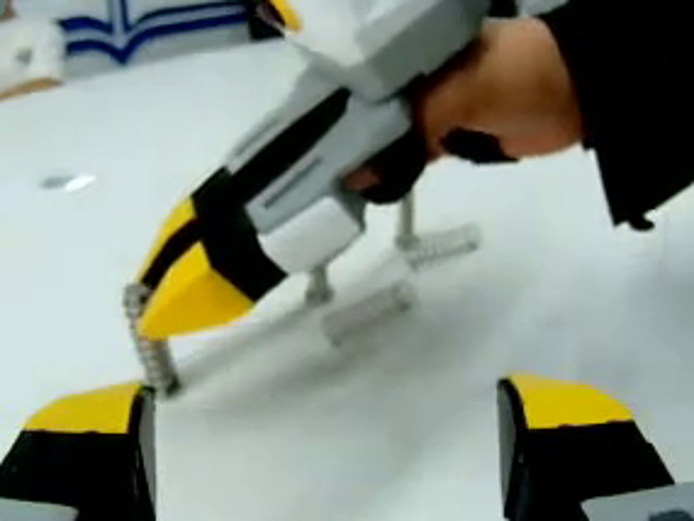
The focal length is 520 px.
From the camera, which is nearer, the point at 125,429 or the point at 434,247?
the point at 125,429

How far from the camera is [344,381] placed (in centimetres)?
23.8

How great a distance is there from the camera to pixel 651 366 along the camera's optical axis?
223mm

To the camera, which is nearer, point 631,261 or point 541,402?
point 541,402

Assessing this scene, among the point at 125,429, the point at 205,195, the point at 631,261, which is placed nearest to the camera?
the point at 125,429

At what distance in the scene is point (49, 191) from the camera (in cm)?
43.1

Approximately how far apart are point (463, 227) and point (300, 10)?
214 mm

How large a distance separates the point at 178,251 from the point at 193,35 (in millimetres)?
2446

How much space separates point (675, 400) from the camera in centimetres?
20.1

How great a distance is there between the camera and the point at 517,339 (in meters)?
0.254

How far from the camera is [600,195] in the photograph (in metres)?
0.385

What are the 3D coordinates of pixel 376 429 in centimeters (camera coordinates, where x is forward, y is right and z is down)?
(21.2, 1.3, 7.2)

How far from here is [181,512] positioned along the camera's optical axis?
174mm

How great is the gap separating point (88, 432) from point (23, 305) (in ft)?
0.804

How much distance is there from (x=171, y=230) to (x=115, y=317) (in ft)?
0.321

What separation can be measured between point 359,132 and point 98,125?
1.916 feet

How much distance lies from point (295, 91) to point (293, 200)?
0.240 feet

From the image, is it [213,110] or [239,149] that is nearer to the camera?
[239,149]

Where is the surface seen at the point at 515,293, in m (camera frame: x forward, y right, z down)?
(0.288, 0.096, 0.022)

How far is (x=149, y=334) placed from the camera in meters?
0.194

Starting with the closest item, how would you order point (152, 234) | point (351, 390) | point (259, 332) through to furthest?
point (351, 390) < point (259, 332) < point (152, 234)

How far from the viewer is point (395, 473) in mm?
191

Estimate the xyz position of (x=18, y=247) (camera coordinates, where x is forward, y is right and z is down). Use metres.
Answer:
(0.340, -0.249, 0.002)
